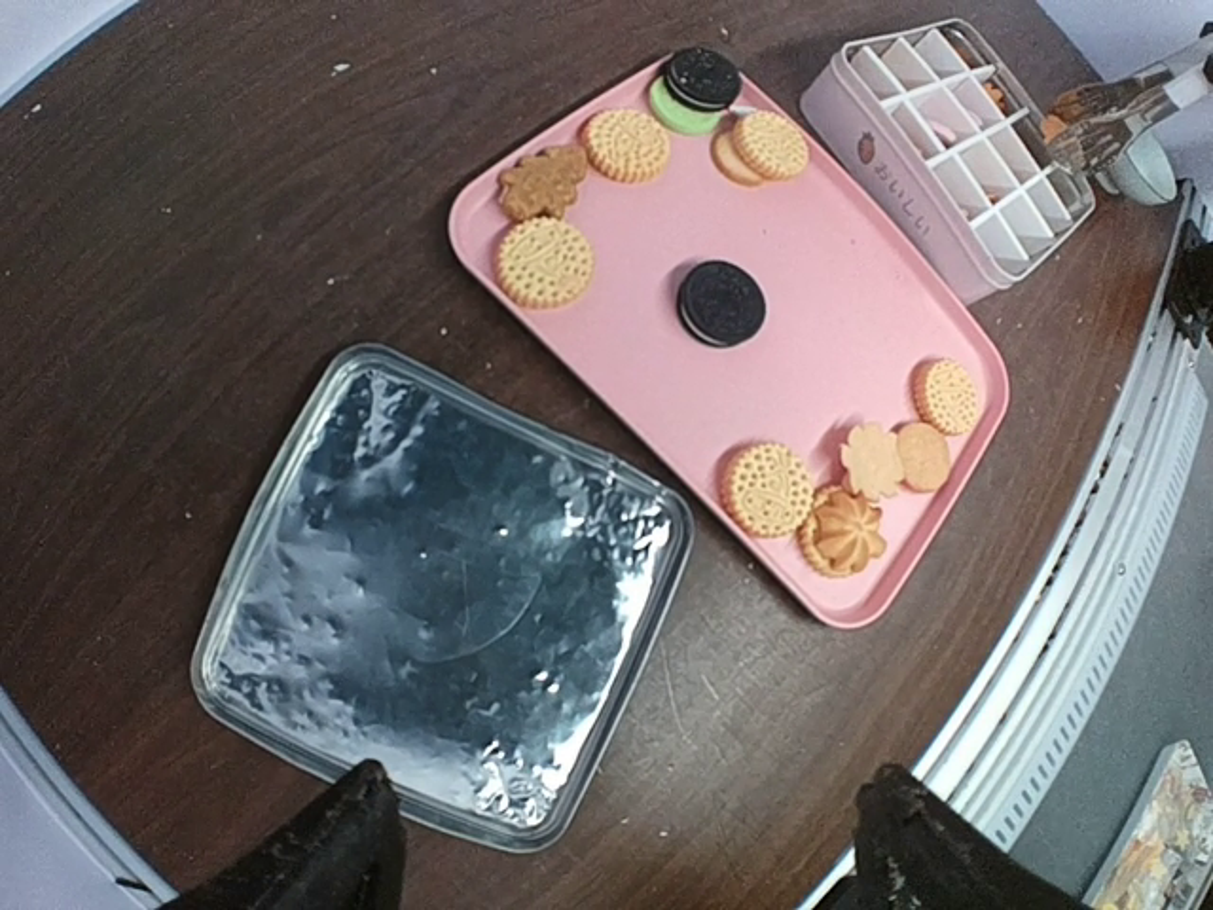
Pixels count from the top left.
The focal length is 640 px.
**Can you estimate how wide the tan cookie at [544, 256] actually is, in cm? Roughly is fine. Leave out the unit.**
5

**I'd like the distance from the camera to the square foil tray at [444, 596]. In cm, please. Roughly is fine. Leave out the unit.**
27

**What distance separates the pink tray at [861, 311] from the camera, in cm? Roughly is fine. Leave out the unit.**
35

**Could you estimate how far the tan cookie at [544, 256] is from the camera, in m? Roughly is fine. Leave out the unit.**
0.29

